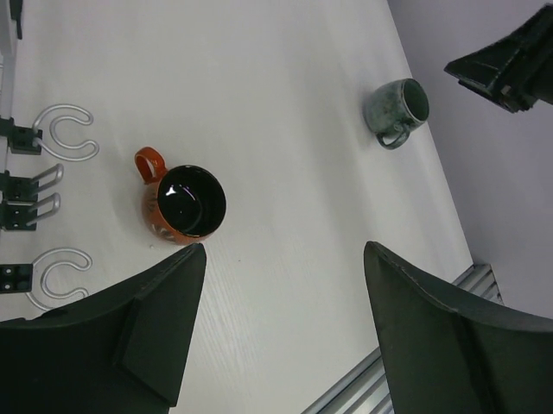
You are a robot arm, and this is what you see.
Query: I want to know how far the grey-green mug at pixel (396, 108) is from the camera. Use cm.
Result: 55.0 centimetres
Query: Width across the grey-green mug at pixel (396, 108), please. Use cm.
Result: 11.3 centimetres
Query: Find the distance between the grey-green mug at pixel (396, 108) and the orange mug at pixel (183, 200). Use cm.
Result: 37.9 centimetres
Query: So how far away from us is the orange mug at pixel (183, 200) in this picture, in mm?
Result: 369 millimetres
